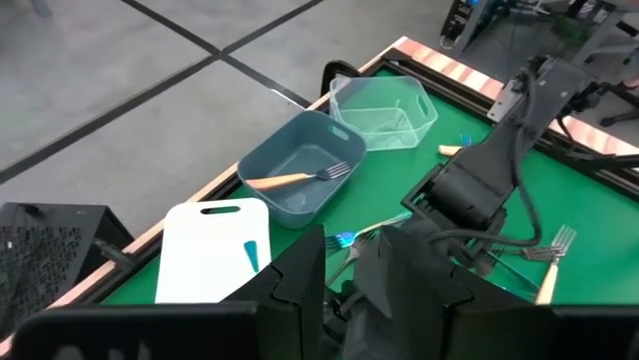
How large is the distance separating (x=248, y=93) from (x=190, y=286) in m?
1.729

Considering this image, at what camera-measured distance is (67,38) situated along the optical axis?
6.959 ft

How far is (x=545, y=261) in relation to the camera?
1.815ft

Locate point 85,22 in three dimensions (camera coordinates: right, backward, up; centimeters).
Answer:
(-166.4, -224.2, 112.5)

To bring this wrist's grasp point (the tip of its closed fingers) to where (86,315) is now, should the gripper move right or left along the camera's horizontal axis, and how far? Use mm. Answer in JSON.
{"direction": "left", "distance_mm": 36}

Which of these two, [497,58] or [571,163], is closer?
[571,163]

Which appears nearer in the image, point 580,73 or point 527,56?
point 580,73

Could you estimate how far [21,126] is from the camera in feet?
5.487

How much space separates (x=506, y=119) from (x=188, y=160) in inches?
61.83

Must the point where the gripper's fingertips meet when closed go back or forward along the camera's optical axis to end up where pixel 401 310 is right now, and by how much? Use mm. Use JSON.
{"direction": "back", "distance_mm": 26}

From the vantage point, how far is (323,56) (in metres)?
2.277

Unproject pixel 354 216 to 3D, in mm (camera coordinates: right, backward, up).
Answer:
(57, -571, -58)

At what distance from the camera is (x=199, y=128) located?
1.774m

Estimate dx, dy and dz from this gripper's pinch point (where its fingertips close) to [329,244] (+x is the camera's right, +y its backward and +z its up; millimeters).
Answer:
(2, -423, -81)

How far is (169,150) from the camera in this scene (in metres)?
1.669

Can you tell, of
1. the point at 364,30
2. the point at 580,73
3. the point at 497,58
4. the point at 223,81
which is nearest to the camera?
the point at 580,73

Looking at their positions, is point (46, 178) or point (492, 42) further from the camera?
point (492, 42)

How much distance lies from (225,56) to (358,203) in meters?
1.953

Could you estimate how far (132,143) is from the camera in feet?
5.489

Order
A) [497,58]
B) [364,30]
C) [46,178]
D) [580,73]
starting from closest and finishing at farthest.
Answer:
[580,73], [46,178], [497,58], [364,30]

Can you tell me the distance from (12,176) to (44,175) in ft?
0.430

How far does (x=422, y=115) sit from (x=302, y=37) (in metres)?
1.975

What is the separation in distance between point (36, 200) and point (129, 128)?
532mm

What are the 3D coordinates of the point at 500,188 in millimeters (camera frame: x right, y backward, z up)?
(166, -301, -5)

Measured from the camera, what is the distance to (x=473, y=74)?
2.815ft

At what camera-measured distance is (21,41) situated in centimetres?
205.8

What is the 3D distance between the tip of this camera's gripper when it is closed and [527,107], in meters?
0.325
